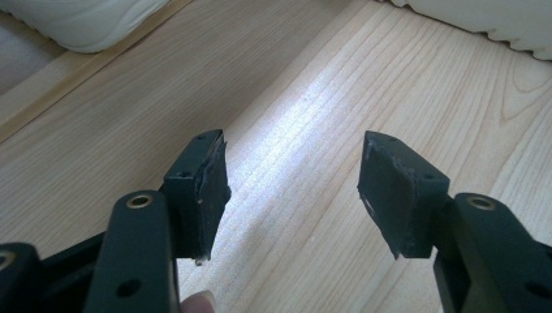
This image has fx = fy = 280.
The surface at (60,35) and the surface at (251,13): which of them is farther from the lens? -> The surface at (251,13).
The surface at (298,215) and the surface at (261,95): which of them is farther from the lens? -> The surface at (261,95).
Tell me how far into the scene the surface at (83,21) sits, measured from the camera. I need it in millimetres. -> 165 millimetres.
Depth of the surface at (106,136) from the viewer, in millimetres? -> 169 millimetres.
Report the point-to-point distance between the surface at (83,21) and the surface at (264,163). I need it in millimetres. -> 135 millimetres.
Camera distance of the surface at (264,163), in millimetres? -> 162 millimetres.
